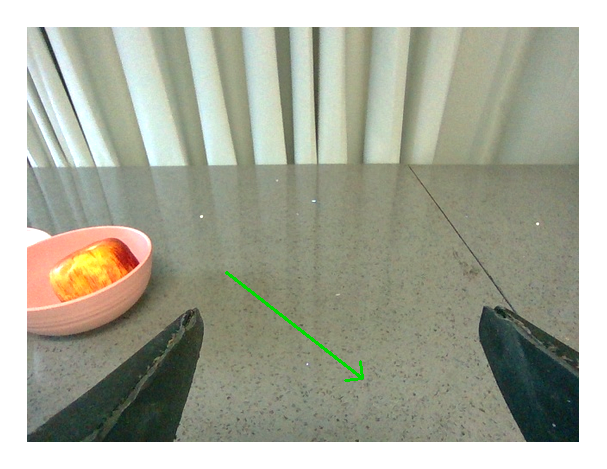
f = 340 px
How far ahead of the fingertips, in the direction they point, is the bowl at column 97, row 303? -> 12.7 cm
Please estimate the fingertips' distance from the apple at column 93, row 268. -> 27.2 cm
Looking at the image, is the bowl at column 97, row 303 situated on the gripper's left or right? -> Left
